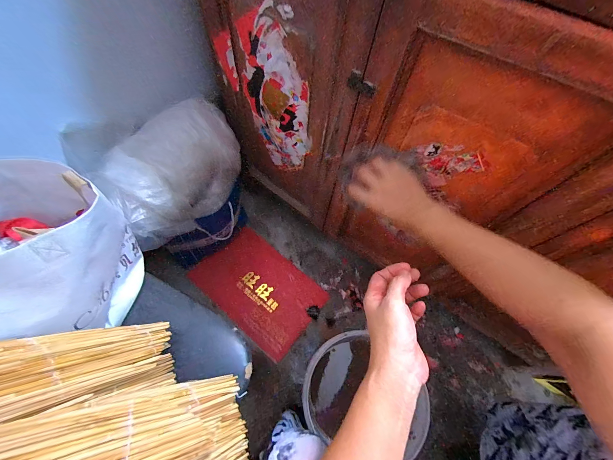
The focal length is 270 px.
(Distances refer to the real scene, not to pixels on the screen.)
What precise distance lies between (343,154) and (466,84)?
22.2 centimetres

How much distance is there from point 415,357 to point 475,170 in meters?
0.279

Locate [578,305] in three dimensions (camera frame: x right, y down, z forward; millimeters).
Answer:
(261, 73, 257)

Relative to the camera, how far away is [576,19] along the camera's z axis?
0.779 feet

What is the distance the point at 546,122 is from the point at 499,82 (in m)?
0.072

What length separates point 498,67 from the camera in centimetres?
28.4

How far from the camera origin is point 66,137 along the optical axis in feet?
1.603

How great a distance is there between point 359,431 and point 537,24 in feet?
1.367

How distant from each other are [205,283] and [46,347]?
21.10 inches

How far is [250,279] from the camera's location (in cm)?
87.4

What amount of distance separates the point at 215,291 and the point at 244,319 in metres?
0.124

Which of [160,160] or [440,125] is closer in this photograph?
[440,125]

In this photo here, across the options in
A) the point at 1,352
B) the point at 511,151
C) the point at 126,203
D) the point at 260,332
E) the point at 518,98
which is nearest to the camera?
the point at 1,352

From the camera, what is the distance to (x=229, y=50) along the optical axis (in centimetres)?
50.6

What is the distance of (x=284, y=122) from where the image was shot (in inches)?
21.90

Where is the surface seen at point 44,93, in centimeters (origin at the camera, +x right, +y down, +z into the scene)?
(-45.6, -23.7, 46.6)

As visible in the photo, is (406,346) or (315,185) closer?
(406,346)

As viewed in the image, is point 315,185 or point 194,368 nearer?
point 194,368

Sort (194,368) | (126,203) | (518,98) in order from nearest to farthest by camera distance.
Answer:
(518,98)
(194,368)
(126,203)

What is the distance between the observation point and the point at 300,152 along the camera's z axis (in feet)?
1.940

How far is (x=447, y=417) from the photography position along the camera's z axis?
750 mm

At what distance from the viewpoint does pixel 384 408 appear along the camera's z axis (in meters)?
0.258

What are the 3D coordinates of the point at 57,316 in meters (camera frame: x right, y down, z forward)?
(-0.286, 0.099, 0.308)
